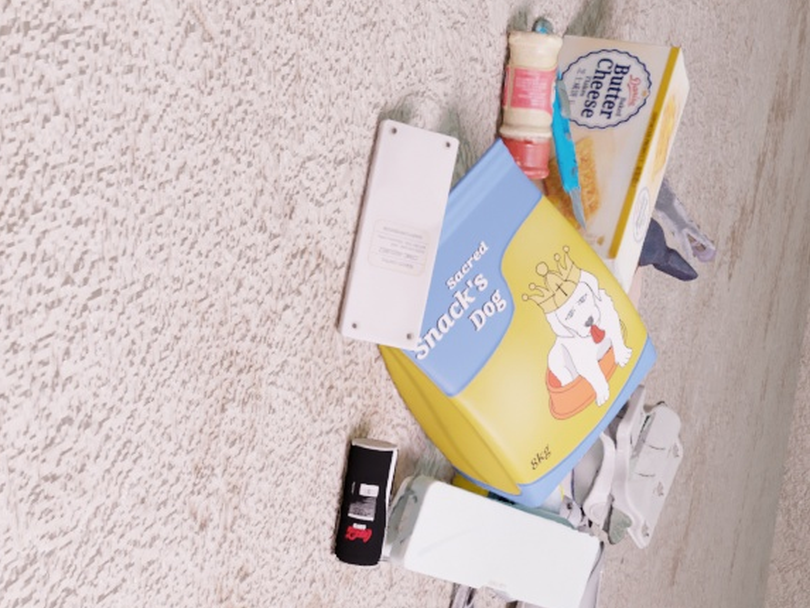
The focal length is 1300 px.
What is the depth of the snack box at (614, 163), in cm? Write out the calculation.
Edges: (657, 44), (627, 290)
Actual size ≈ 20.1 cm
Size in the image = √((657 - 627)² + (290 - 44)²) = 248 px
Distance = focal length × actual size / size in the image = 1300 × 20.1 / 248 = 105.4 cm
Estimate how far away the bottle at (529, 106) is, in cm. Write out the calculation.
Edges: (540, 32), (527, 177)
Actual size ≈ 10.9 cm
Size in the image = √((540 - 527)² + (177 - 32)²) = 146 px
Distance = focal length × actual size / size in the image = 1300 × 10.9 / 146 = 97.1 cm
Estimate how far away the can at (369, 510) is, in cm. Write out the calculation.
Edges: (373, 440), (356, 565)
Actual size ≈ 8.3 cm
Size in the image = √((373 - 356)² + (565 - 440)²) = 126 px
Distance = focal length × actual size / size in the image = 1300 × 8.3 / 126 = 85.6 cm
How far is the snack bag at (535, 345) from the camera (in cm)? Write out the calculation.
Edges: (447, 196), (626, 401)
Actual size ≈ 18.7 cm
Size in the image = √((626 - 447)² + (401 - 196)²) = 272 px
Distance = focal length × actual size / size in the image = 1300 × 18.7 / 272 = 89.4 cm
